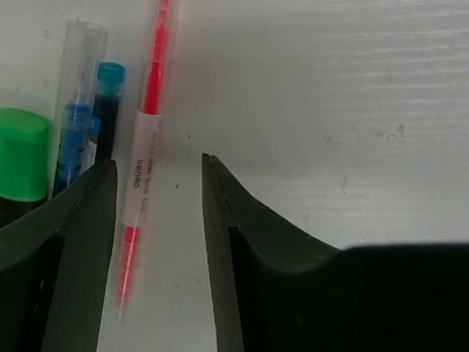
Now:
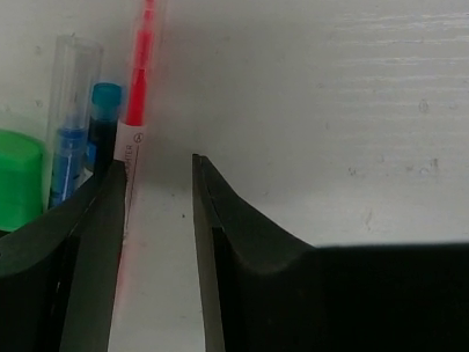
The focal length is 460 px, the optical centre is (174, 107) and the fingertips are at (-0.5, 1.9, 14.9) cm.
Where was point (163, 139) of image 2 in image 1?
[175, 123]
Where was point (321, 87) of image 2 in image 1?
[297, 62]
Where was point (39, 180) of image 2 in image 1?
[46, 152]
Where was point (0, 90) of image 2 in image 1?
[11, 72]
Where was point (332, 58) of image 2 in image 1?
[306, 36]
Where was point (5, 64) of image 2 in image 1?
[17, 47]
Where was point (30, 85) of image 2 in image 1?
[39, 65]
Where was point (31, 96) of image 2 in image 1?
[40, 76]
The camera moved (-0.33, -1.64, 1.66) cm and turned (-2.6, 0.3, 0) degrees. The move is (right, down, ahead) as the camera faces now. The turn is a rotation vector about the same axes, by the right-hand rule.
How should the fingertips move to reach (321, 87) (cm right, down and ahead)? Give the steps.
Same point in image 1: (297, 62)
Lens distortion: small
Corrected for the turn = (297, 62) rotated by (2.6, -0.3, 0) degrees = (295, 41)
Disparity in y = 41 − 87 = -46 px
Pixels from centre = 41 − 107 = -66 px
Depth = (focal length × move down − pixels from centre × move ahead) ÷ disparity = (460 × (-1.64) − (-66) × 1.66) ÷ (-46) = (-754.4 − (-109.56)) ÷ (-46) = -644.84 ÷ (-46) = 14.0 cm
Right of the camera = (x − centre x) × depth ÷ focal length = (321 − 174) × 14.0 ÷ 460 = 4.5 cm
Down from the camera = (y − centre y) × depth ÷ focal length = (87 − 107) × 14.0 ÷ 460 = -0.6 cm
From the fingertips = (right, down, depth) − fingertips = (4.5, -0.6, 14.0) − (-0.5, 1.9, 14.9) = (5.0, -2.5, -0.9) cm
Would the fingertips close on that exact spot? no
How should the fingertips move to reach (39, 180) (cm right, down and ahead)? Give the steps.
Same point in image 1: (46, 152)
Lens distortion: small
Corrected for the turn = (46, 152) rotated by (2.6, -0.3, 0) degrees = (44, 131)
Disparity in y = 131 − 180 = -49 px
Pixels from centre = 131 − 107 = 24 px
Depth = (focal length × move down − pixels from centre × move ahead) ÷ disparity = (460 × (-1.64) − 24 × 1.66) ÷ (-49) = (-754.4 − 39.84) ÷ (-49) = -794.24 ÷ (-49) = 16.2 cm
Right of the camera = (x − centre x) × depth ÷ focal length = (39 − 174) × 16.2 ÷ 460 = -4.8 cm
Down from the camera = (y − centre y) × depth ÷ focal length = (180 − 107) × 16.2 ÷ 460 = 2.6 cm
From the fingertips = (right, down, depth) − fingertips = (-4.8, 2.6, 16.2) − (-0.5, 1.9, 14.9) = (-4.3, 0.7, 1.3) cm
Would the fingertips close on that exact spot? maybe
